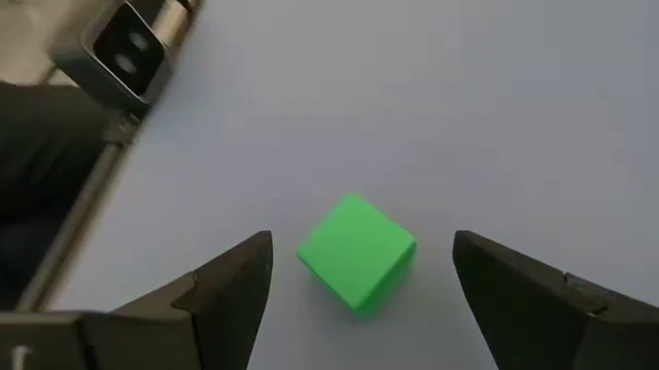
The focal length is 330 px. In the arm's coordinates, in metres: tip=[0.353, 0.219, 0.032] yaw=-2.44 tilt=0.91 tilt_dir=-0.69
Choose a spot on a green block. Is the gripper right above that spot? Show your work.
Green block: pixel (357, 253)
Going straight down, the gripper lands at: (367, 255)
Gap right in the image ≈ -0.003 m
Gap up in the image ≈ 0.001 m
Image right, in the arm's axes = (cos(yaw), sin(yaw)) = (cos(-2.44), sin(-2.44)) = (-0.764, -0.645)
Image up, in the arm's axes = (-sin(yaw), cos(yaw)) = (0.645, -0.764)
Move = gap right × image right + gap up × image up = -0.003 × (-0.764, -0.645) + 0.001 × (0.645, -0.764) = (0.003, 0.001) m
New position = tip + move = (0.353, 0.219) + (0.003, 0.001) = (0.356, 0.220) m
Distance to move = √(0.003² + 0.001²) = 0.003 m
Lined up (within 0.02 m)? 0.003 < 0.02, so yes
